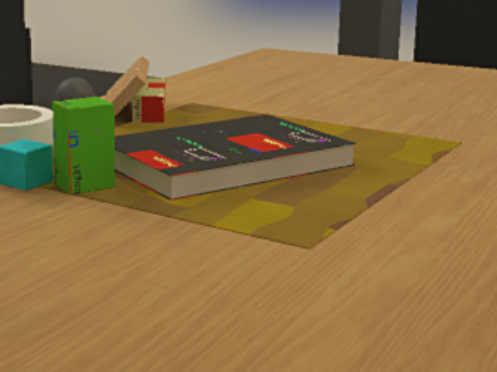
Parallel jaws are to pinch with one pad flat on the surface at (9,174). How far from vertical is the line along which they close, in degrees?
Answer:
90
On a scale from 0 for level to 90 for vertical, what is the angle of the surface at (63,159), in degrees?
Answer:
90
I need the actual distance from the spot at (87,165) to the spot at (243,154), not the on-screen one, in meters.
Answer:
0.160
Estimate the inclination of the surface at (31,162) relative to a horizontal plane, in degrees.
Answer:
90
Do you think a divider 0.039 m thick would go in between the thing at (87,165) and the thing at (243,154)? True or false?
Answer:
false
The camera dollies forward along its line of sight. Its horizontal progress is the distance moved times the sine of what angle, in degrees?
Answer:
72
